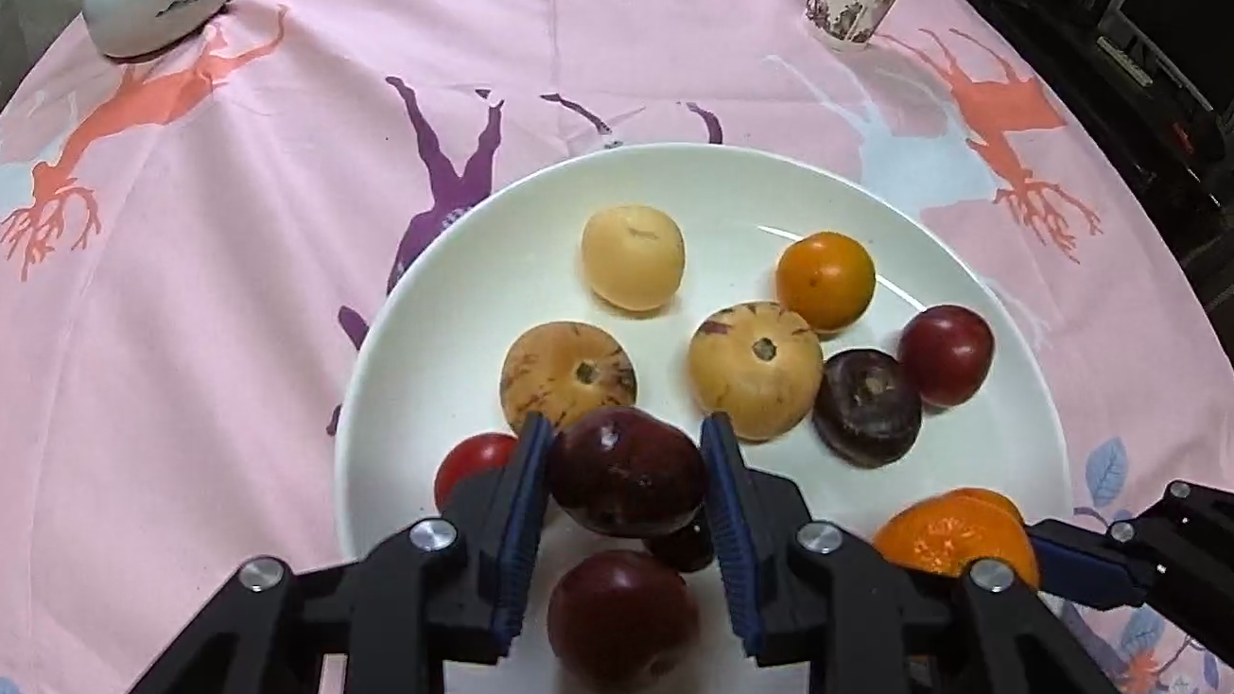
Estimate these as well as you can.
- If y coordinates were measured upward from the bottom edge of the photo, which of the pale yellow fruit at (632,270) or the dark red plum would have the smaller y?
- The dark red plum.
- Sorting items by how far they are from the camera, farthest first, does the pale yellow fruit at (632,270) come after the dark red plum?
- No.
